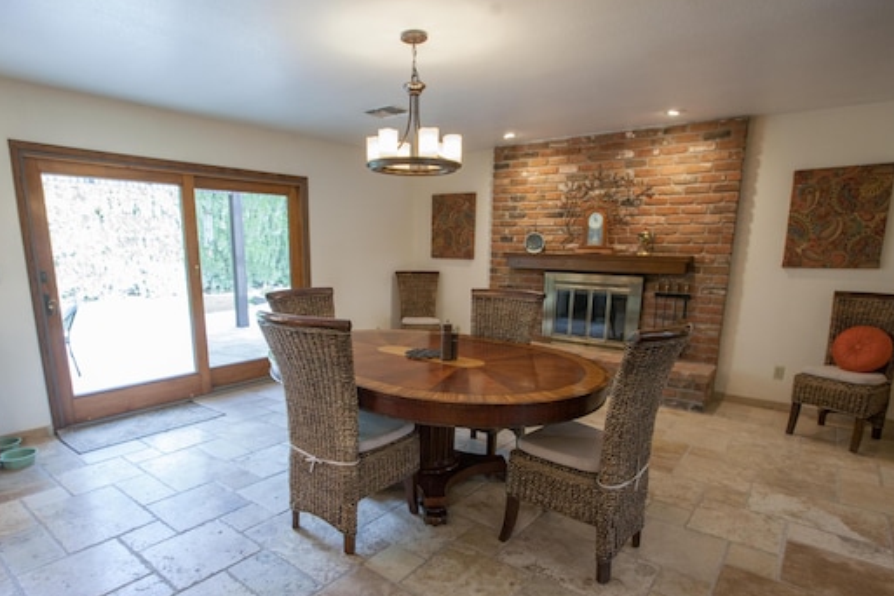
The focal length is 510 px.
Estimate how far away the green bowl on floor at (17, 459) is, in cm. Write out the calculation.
Edge pixels: (0, 460), (36, 456)
Real span ≈ 22.9 cm
Span in pixels = √((36 − 0)² + (460 − 456)²) = 36 px
Distance from the camera = focal length × real span / span in pixels = 510 × 22.9 / 36 = 324.4 cm
